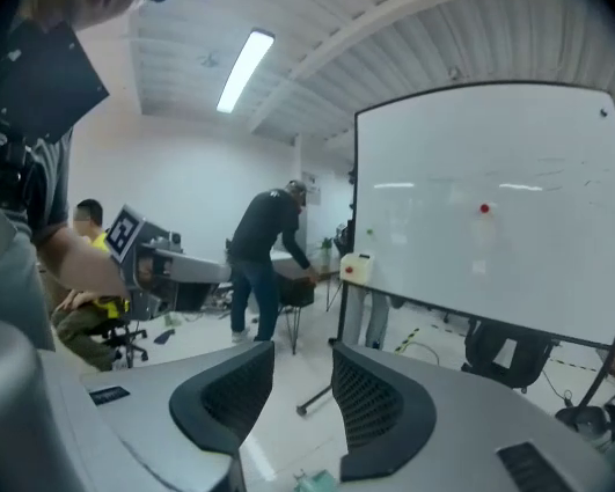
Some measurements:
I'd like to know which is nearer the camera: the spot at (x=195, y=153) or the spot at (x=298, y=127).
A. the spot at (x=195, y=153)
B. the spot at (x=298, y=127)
A. the spot at (x=195, y=153)

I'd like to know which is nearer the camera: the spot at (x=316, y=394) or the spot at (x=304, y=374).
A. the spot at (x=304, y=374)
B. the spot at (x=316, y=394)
B. the spot at (x=316, y=394)

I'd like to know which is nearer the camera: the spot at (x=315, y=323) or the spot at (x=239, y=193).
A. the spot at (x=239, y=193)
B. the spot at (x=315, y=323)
B. the spot at (x=315, y=323)

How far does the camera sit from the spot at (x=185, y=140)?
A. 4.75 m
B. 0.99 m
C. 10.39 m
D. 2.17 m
D. 2.17 m

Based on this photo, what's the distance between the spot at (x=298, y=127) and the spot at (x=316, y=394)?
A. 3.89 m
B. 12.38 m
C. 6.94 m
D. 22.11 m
A. 3.89 m

